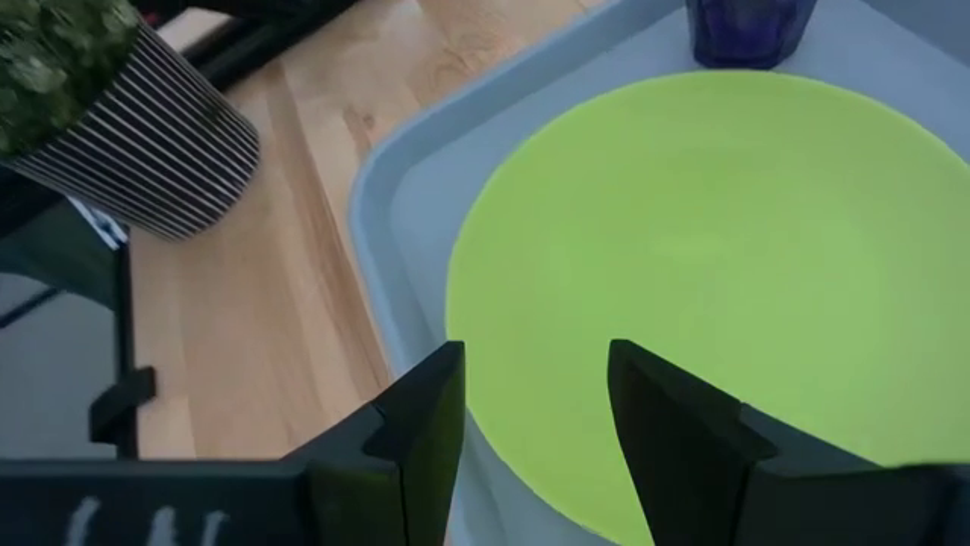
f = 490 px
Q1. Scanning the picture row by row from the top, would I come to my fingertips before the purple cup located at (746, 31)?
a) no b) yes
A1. a) no

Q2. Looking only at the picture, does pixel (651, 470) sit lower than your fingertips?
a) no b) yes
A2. b) yes

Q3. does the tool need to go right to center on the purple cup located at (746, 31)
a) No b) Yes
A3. b) Yes

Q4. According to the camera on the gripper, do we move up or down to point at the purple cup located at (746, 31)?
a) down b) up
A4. b) up

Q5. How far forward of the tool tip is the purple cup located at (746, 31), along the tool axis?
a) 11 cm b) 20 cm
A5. b) 20 cm

